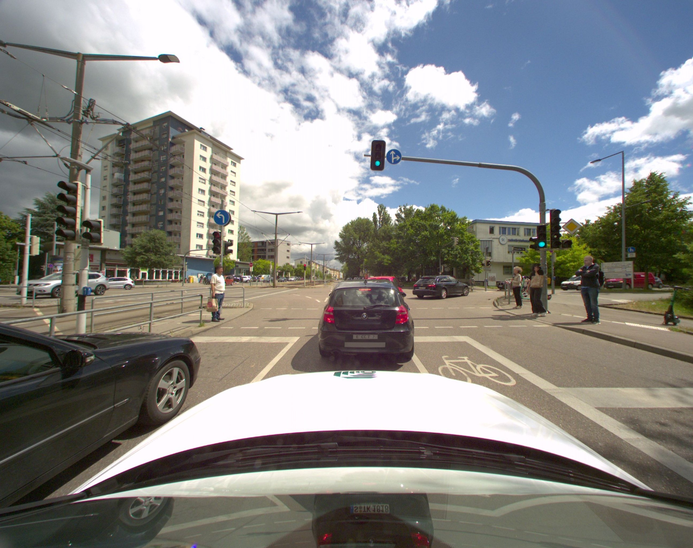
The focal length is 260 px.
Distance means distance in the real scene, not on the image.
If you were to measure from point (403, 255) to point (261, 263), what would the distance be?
44396 mm

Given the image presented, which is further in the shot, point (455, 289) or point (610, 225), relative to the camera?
point (610, 225)

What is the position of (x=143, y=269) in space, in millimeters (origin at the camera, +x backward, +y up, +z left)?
(-49912, 511, 40082)

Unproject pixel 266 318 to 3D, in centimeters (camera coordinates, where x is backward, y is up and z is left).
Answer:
(-908, -160, 297)

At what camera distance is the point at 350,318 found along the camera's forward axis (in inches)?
166

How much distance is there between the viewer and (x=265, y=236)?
111 feet

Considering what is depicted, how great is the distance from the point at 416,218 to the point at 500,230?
1355 centimetres

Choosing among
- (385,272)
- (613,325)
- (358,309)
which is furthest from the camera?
(385,272)

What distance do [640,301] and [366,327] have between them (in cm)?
1698

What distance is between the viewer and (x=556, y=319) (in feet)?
26.0

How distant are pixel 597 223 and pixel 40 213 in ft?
293

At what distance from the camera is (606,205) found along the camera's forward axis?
67.5 ft

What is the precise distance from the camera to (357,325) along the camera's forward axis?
4.26 meters

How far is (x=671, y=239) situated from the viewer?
1848 cm

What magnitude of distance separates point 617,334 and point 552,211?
16.1 feet

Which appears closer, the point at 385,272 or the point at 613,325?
the point at 613,325

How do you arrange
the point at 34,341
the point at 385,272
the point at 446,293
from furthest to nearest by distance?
the point at 385,272 > the point at 446,293 > the point at 34,341

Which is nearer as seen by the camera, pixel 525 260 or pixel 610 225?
pixel 610 225

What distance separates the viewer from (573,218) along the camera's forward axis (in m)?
9.13

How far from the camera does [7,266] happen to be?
36703 millimetres

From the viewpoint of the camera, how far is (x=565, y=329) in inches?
266

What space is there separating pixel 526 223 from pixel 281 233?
39.3 metres

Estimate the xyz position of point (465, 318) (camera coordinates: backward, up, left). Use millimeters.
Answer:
(-8666, -1508, -3798)
